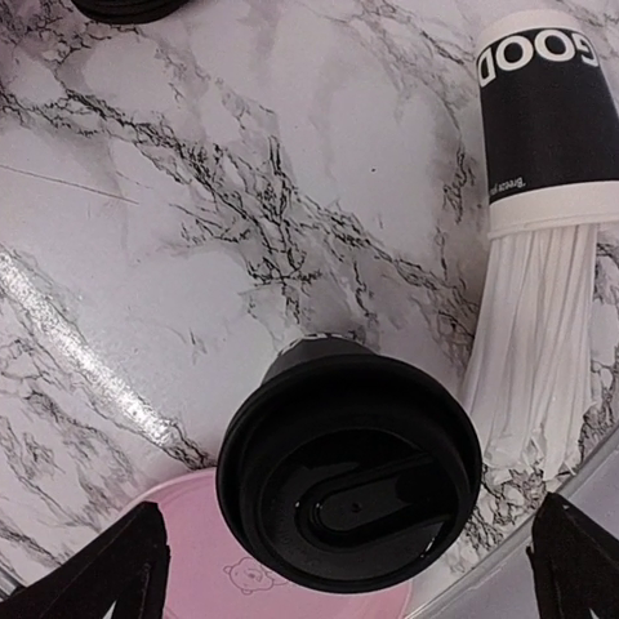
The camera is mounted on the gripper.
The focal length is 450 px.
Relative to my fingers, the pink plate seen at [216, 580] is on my left.
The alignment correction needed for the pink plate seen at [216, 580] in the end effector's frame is 9 centimetres to the left and 19 centimetres down.
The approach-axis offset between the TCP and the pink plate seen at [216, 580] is 8 centimetres.
